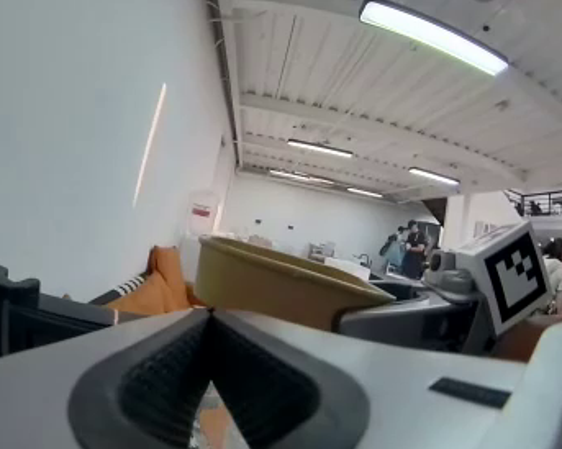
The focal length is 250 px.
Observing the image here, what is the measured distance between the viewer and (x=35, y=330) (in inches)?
5.97

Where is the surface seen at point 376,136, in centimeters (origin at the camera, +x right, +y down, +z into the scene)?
(154.9, -133.1, 384.9)

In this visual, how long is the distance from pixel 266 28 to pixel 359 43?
891 mm

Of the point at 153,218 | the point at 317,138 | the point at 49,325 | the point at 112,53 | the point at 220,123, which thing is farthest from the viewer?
the point at 317,138

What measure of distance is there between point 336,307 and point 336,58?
279.6 cm

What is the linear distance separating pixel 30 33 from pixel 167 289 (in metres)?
1.49

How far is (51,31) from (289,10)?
1715 millimetres

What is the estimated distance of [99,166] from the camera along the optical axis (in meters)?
0.75

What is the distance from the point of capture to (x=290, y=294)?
0.583 ft

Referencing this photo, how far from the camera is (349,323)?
178 mm

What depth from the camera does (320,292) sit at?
0.18 metres

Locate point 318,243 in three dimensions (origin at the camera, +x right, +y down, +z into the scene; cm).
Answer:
(78.3, 39.2, 533.2)

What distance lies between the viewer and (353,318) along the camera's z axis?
0.18 m

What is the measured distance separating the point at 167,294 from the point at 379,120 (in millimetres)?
3628

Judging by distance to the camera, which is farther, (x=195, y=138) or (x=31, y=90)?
(x=195, y=138)

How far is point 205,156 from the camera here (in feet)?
8.72

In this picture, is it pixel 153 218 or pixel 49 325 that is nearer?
pixel 49 325

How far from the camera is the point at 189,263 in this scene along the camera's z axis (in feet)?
7.78

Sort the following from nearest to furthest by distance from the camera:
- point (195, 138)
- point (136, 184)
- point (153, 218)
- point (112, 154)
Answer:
point (112, 154) < point (136, 184) < point (153, 218) < point (195, 138)

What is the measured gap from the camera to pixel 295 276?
175mm

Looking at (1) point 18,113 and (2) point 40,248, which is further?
(2) point 40,248

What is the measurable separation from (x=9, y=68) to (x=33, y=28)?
0.413 feet

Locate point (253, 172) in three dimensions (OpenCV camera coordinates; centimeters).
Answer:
(-57.0, -110.4, 523.5)
